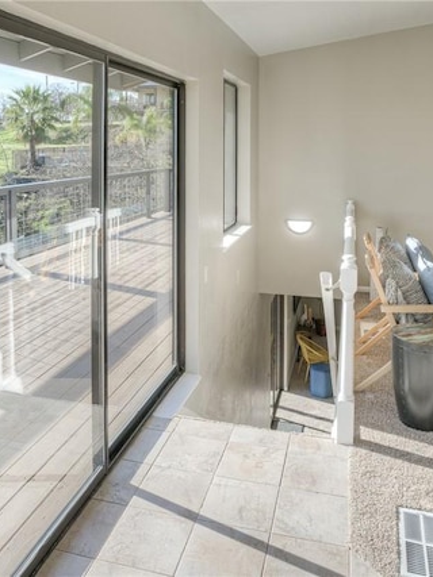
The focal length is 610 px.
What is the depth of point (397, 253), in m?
4.160
